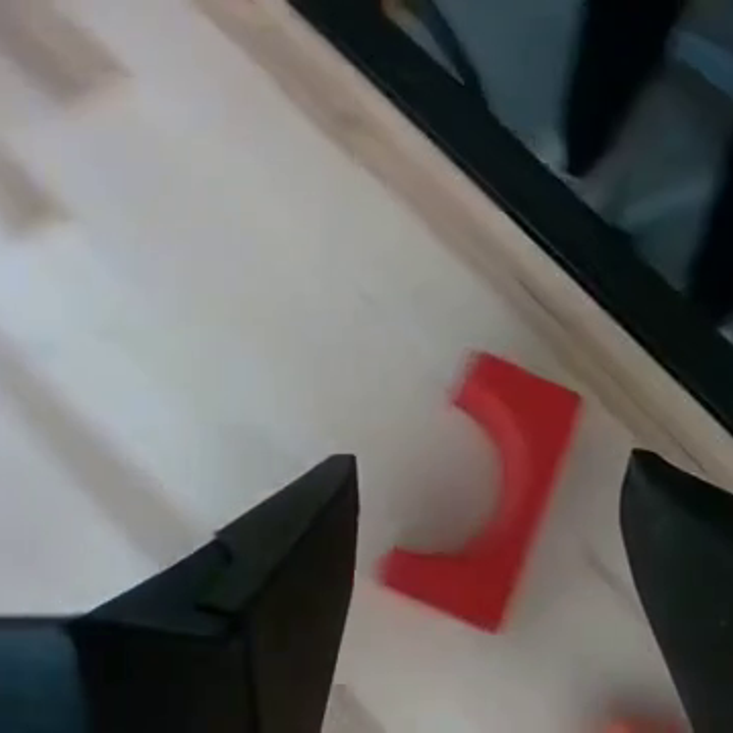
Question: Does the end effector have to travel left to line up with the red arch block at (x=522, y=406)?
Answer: No

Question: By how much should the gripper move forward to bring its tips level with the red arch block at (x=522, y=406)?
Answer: 7.3cm ahead.

